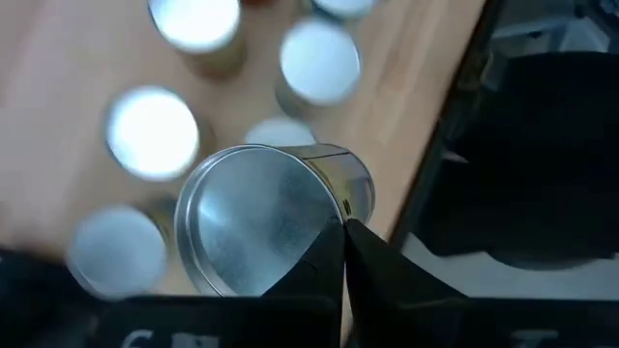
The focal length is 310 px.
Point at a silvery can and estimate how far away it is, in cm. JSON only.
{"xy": [319, 78], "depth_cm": 25.3}
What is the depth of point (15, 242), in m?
0.342
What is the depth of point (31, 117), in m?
0.340
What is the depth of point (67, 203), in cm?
35.0
